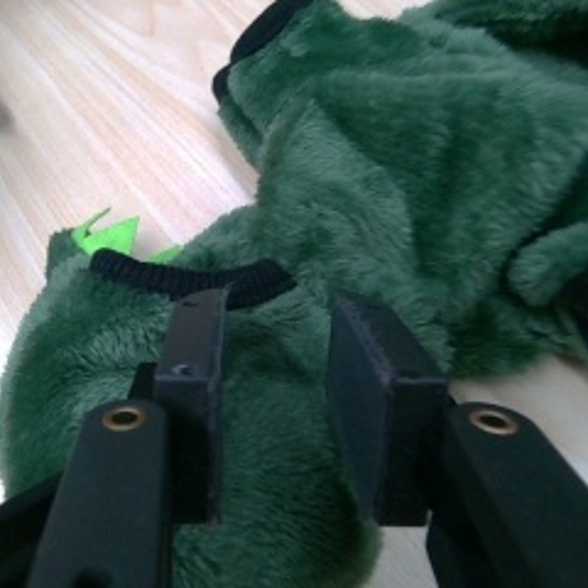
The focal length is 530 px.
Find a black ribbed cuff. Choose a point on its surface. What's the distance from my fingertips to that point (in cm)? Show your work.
Where the fingertips would meet: at (266, 334), depth: about 11.2 cm
Black ribbed cuff: at (189, 275), depth: about 11.1 cm
Forward = object depth - fingertip depth = 11.1 - 11.2 = -0.1 cm
Right of the fingertips: about -1.6 cm
Down from the fingertips: about -1.2 cm
Distance = sqrt(forward^2 + right^2 + down^2) = sqrt((-0.1)^2 + (-1.6)^2 + (-1.2)^2) = 2.0 cm
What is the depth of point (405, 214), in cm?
13.6
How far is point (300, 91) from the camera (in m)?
0.16
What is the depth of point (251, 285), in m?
0.12
